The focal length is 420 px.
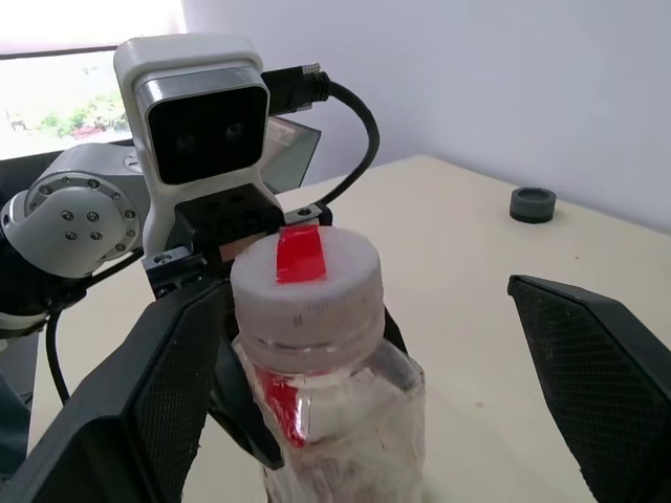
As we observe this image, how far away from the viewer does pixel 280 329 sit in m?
0.10

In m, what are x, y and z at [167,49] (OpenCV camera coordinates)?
(-0.053, -0.066, 0.136)

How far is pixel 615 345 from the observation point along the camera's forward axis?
67 millimetres

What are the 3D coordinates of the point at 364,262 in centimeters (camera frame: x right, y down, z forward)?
(0.9, 0.3, 11.1)

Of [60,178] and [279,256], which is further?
[60,178]

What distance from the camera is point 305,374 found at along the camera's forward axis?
11.3 cm

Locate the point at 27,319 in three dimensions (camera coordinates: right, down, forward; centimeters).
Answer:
(-17.7, 4.0, 24.4)

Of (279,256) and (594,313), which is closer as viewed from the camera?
(594,313)

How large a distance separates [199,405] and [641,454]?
2.88 inches

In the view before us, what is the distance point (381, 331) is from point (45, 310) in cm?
22.0

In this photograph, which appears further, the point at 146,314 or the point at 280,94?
the point at 280,94

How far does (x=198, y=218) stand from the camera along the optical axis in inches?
6.52

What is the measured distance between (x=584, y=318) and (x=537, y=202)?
0.60 m

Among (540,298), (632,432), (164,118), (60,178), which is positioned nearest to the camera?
(632,432)

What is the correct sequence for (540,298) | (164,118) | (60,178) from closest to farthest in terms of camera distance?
(540,298)
(164,118)
(60,178)

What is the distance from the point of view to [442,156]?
0.91 metres

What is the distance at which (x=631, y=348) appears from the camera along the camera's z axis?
66 mm

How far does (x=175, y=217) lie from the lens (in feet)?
0.58

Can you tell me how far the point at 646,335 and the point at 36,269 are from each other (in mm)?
265

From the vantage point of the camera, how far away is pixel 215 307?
0.09 meters

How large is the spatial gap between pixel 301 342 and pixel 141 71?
0.10 meters

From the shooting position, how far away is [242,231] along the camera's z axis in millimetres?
168
